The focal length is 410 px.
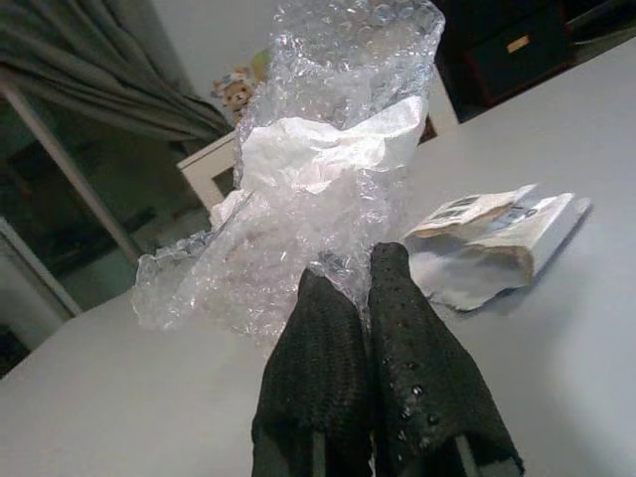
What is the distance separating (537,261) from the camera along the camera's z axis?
0.235 m

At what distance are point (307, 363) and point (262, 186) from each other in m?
0.071

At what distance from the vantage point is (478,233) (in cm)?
27.7

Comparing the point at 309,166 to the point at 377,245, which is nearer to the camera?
the point at 377,245

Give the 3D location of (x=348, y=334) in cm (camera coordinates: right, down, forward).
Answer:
(0.5, 1.6, 6.8)

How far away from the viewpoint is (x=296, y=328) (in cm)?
7.0

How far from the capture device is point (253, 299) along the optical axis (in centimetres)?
11.8

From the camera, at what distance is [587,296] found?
214mm

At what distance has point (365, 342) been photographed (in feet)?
0.230

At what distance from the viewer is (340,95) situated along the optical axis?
0.414ft

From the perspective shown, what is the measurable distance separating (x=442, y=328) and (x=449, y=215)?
251mm

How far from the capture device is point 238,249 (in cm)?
11.9

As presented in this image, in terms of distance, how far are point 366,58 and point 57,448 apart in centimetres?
42.8

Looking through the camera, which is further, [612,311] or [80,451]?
[80,451]

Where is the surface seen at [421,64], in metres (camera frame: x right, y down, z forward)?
(0.032, -0.054, 0.126)

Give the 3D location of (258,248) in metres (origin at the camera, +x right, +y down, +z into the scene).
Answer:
(-0.017, 0.004, 0.116)

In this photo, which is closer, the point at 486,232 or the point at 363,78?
the point at 363,78

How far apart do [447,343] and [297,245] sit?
0.176ft

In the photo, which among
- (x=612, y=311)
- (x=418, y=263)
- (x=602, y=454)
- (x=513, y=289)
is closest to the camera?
(x=602, y=454)

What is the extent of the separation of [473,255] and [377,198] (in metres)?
0.186

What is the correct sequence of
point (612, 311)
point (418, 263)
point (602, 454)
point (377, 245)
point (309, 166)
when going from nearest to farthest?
1. point (377, 245)
2. point (309, 166)
3. point (602, 454)
4. point (612, 311)
5. point (418, 263)

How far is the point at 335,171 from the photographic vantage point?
0.114 m
